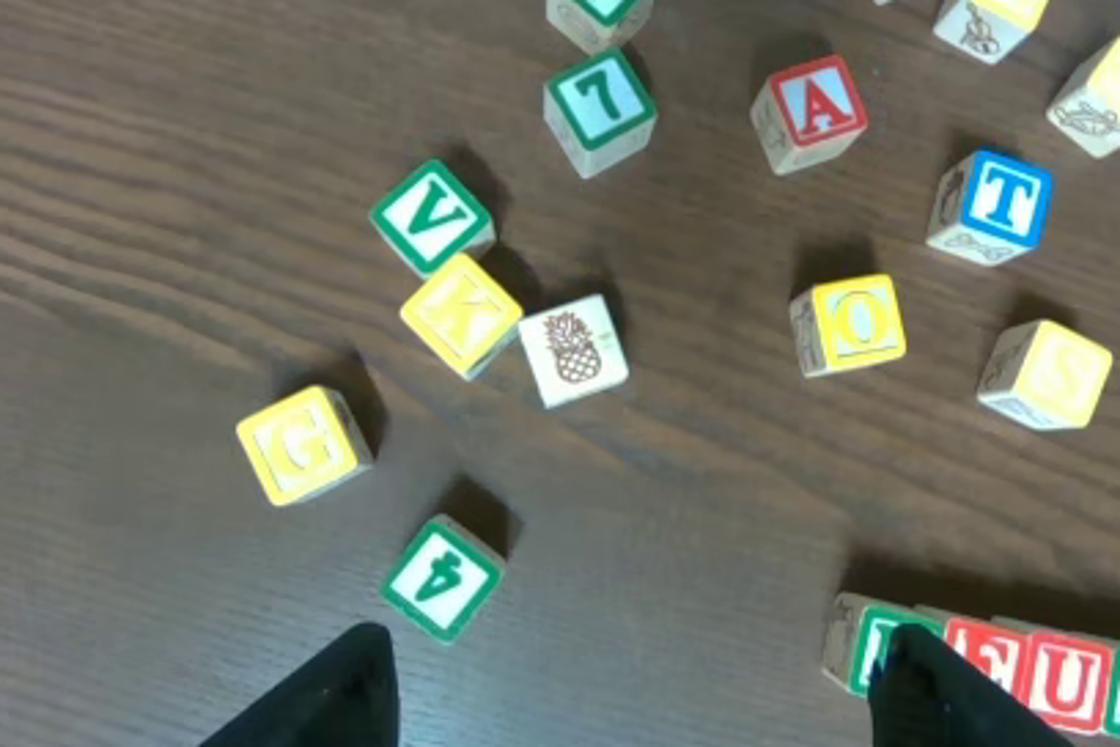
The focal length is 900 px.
Prompt: is the red-edged cube at (x=808, y=113) thinner than 1 inch across
Response: no

Prompt: the depth at the yellow cube at (x=462, y=314) in inches? No need to be exact.
Response: 12 inches

